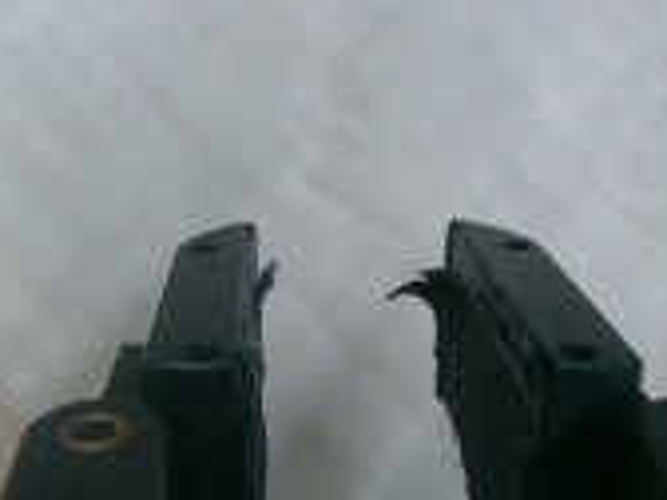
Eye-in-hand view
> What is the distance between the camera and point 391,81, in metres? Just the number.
0.156
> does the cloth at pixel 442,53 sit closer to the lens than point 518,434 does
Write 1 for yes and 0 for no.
0
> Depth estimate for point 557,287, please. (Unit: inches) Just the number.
3.7
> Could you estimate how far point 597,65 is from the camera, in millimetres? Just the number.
164
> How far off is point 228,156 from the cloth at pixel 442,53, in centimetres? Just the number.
4.5
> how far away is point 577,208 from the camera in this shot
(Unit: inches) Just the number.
6.0
